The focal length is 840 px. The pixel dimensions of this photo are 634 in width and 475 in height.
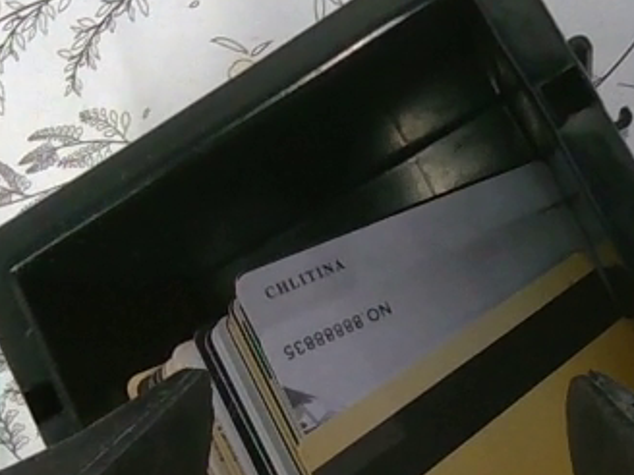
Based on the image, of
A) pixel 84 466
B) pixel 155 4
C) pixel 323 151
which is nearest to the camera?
pixel 84 466

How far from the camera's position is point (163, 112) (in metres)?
0.247

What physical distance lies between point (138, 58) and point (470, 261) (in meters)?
0.126

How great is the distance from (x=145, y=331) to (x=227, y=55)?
0.302 feet

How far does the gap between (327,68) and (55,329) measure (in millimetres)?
73

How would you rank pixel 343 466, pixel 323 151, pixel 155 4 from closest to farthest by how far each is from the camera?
pixel 343 466 < pixel 323 151 < pixel 155 4

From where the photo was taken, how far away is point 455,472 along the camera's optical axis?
156 millimetres

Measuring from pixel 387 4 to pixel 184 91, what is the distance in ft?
0.362

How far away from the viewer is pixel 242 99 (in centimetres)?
15.4

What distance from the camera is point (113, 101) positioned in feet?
0.826

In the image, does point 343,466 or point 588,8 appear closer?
point 343,466

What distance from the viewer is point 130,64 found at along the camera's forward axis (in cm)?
25.1

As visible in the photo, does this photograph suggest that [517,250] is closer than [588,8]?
Yes

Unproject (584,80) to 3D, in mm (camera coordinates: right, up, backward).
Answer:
(44, 26, -135)

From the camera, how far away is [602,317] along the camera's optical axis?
18.2 cm

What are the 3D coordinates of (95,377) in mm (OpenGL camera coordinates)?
(-43, -28, -169)

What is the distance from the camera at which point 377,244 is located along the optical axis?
0.555ft

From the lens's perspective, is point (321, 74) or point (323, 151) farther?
point (323, 151)

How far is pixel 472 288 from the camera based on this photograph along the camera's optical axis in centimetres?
17.2

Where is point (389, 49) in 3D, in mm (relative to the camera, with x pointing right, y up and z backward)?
(13, 34, -151)

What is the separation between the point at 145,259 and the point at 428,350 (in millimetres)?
62

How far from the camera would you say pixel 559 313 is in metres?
0.178
